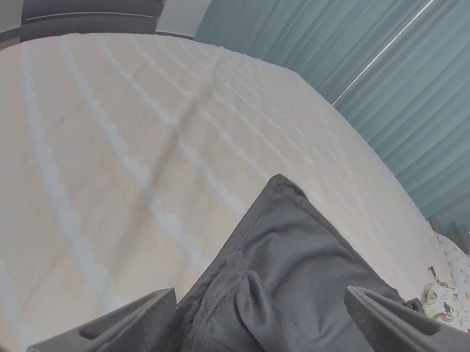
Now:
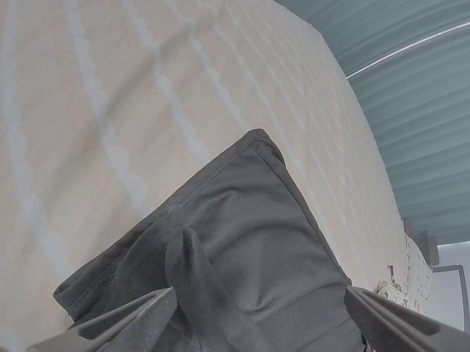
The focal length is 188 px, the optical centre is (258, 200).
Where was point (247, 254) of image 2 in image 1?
[299, 286]
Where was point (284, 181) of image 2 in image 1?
[312, 214]
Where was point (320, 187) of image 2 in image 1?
[342, 212]
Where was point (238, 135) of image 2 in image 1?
[263, 183]
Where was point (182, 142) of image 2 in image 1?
[219, 199]
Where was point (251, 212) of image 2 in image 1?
[293, 247]
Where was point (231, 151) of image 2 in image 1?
[261, 199]
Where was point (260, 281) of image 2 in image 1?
[316, 308]
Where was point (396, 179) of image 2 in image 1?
[408, 183]
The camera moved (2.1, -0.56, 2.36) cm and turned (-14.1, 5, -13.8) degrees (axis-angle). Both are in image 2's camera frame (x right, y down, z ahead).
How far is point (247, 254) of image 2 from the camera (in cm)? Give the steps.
Match in image 1: (299, 286)
Lens distortion: too large to triangulate
Depth by eye ~ 18.7 cm
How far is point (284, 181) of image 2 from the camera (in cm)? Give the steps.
Match in image 1: (312, 214)
Lens distortion: small
Corrected for the turn = (312, 214) rotated by (14.1, -5, 13.8) degrees = (296, 178)
Parallax in x = 296 - 284 = 12 px
Pixels from centre = 296 - 258 = 38 px
Depth = (focal length * move right - pixels from centre * move ahead) / parallax = (188 * 2.1 - 38 * 2.36) / 12 = (394.8 - 89.68) / 12 = 305.12 / 12 = 25.4 cm
